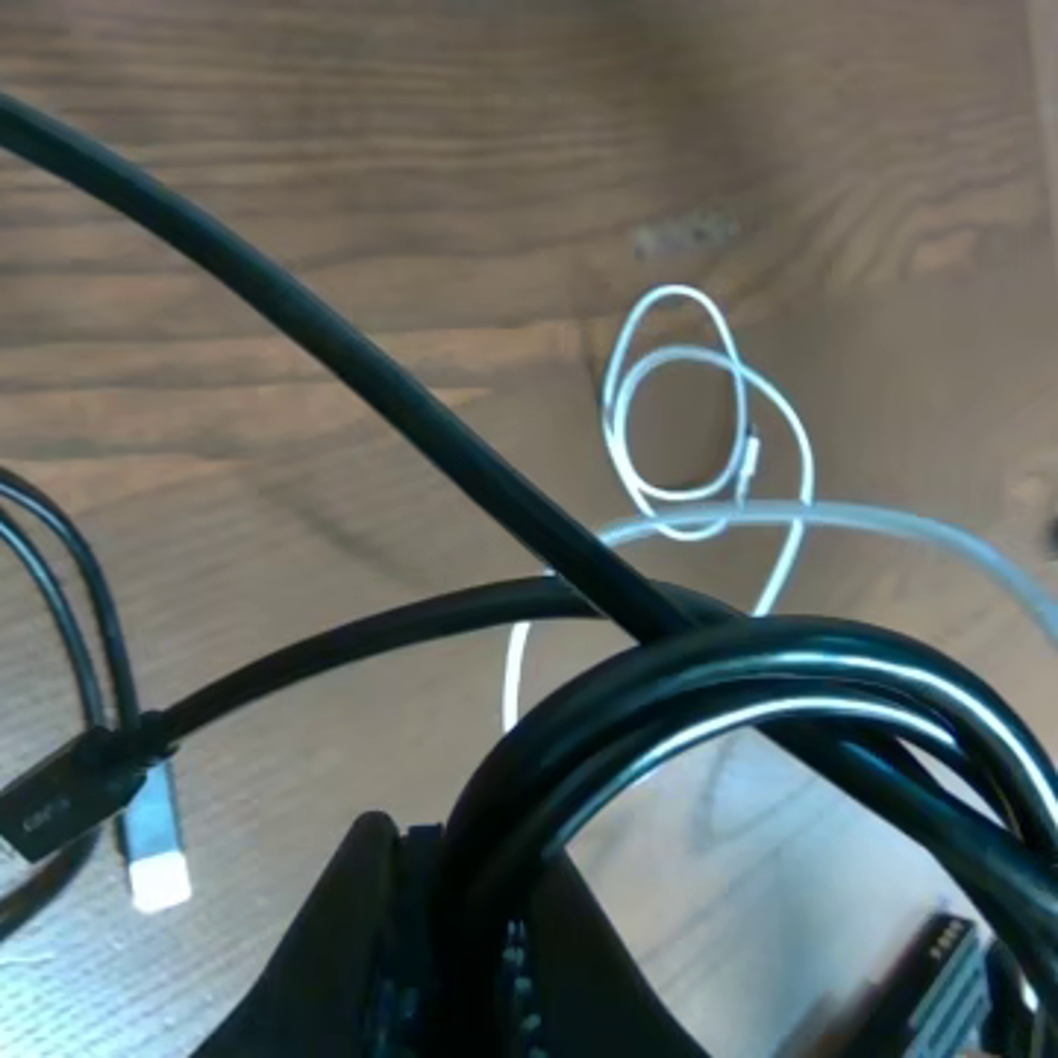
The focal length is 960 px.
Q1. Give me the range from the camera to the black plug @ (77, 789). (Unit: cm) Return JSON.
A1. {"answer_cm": 24.2}

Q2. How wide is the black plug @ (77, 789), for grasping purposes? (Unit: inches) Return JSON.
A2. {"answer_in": 0.9}

